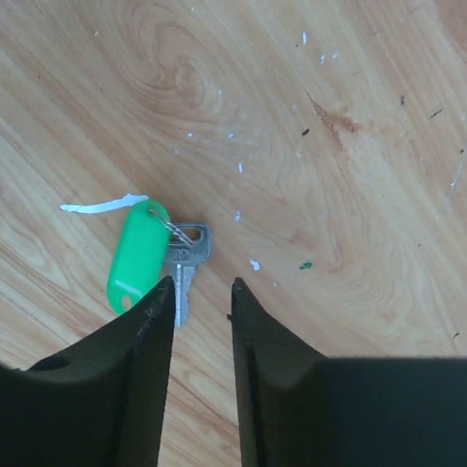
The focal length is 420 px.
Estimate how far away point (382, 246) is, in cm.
20.3
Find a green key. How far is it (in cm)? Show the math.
Pixel: (144, 237)
Endpoints: (115, 251), (162, 264)
Size in pixels = √((162 - 115)² + (264 - 251)²) = 49 px
Physical size ≈ 1.9 cm
Depth = focal length · physical size / size in pixels = 420 · 1.9 / 49 = 16.3 cm
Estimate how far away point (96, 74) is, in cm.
14.8
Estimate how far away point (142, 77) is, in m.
0.151
